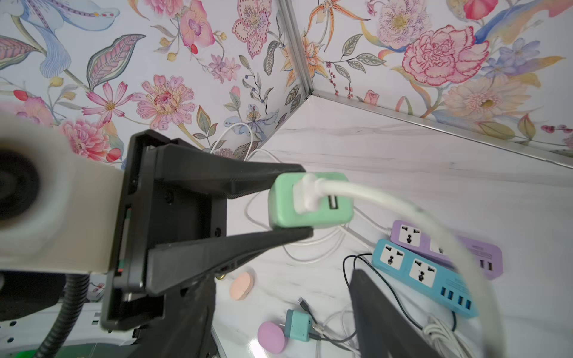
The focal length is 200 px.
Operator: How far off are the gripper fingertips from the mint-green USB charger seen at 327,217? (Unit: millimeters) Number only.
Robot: 38
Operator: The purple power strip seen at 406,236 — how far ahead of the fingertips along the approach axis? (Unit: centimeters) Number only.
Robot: 23.7
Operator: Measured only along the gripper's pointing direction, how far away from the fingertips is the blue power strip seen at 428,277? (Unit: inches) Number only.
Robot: 6.7
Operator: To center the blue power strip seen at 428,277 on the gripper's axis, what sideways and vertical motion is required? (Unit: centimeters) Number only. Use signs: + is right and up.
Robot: (+25.4, -21.8)
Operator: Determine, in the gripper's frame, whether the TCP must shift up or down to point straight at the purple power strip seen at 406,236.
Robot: down
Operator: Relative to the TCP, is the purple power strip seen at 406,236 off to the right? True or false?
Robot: true
